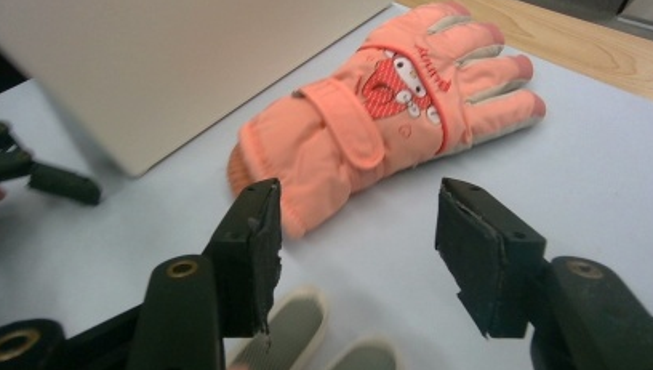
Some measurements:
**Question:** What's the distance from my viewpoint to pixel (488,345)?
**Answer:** 16.1 centimetres

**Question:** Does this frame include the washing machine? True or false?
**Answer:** false

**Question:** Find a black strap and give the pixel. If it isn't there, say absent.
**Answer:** absent

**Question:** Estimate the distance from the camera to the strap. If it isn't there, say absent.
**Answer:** 19.1 centimetres

